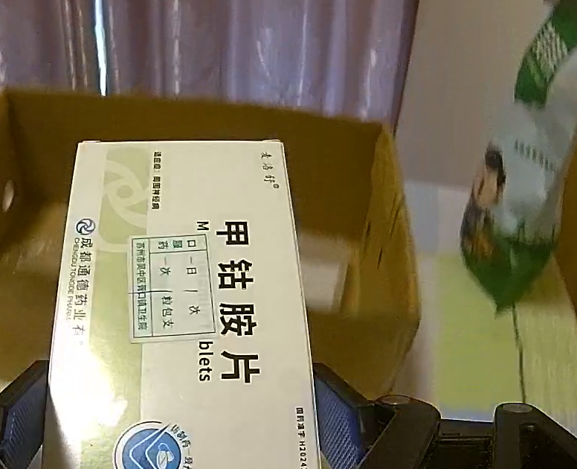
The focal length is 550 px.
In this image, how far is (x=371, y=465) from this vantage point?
7.7cm

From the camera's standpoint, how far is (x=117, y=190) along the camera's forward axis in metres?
0.152

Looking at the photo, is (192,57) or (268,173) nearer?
(268,173)

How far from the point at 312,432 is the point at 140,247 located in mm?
65

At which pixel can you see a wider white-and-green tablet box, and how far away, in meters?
[183, 321], 0.134 meters

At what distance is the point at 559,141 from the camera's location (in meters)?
0.366

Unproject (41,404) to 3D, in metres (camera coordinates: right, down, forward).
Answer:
(-0.055, 0.039, 0.114)

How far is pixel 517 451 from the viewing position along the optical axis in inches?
3.01

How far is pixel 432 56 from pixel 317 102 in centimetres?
43.8

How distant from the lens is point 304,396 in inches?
5.02

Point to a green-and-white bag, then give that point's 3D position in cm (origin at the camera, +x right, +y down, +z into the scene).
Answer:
[532,164], at (19.3, -5.3, 40.3)

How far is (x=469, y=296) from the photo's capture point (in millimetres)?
480

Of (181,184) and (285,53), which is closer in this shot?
(181,184)

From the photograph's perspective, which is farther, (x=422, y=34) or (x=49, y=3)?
(x=49, y=3)

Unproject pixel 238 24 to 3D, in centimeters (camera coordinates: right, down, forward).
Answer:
(-11.6, -54.6, 137.7)

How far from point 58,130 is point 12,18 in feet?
3.828

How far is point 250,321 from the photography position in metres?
0.136

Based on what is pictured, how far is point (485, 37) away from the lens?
749 mm
